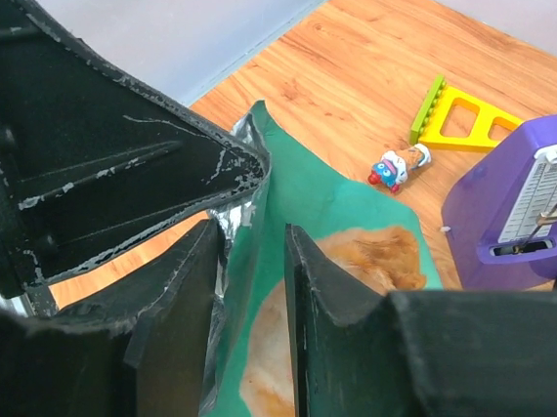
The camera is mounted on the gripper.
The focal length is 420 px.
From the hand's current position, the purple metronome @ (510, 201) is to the right.
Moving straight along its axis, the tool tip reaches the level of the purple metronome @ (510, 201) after 12.0 cm.
